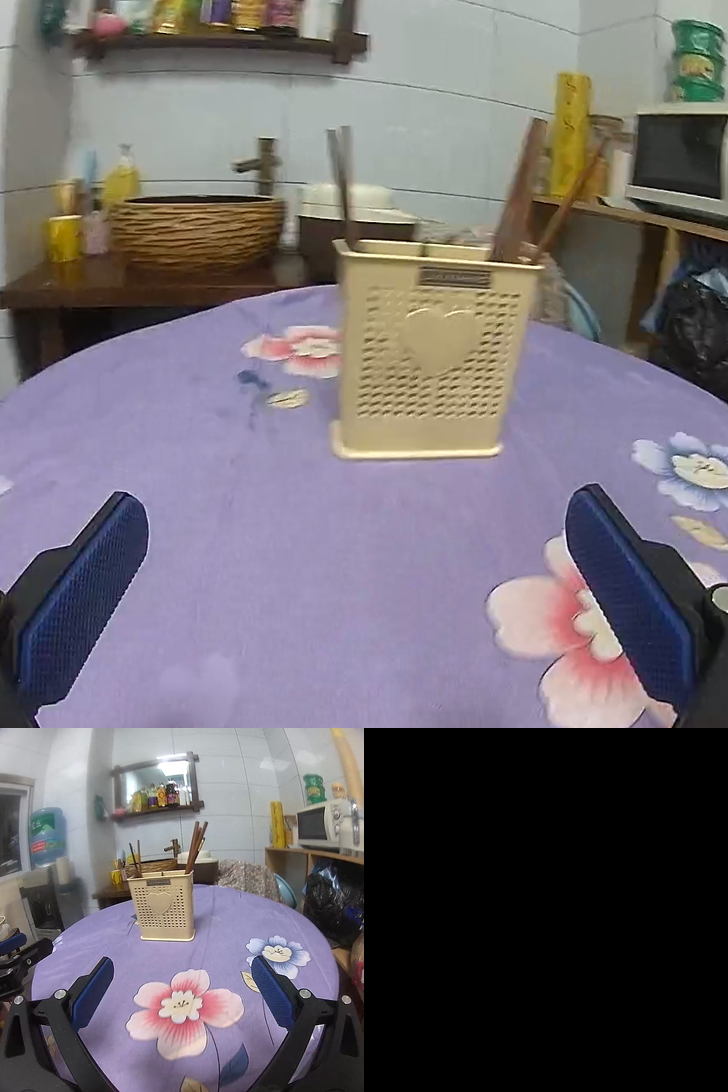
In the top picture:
<question>Would a 40cm slot accommodate the woven basin at [196, 230] widthwise? Yes or no?</question>
<answer>Yes.</answer>
<question>Could you estimate how far the cream perforated utensil holder at [422, 352] is from the camera? Roughly is fine.</question>
<answer>36cm.</answer>
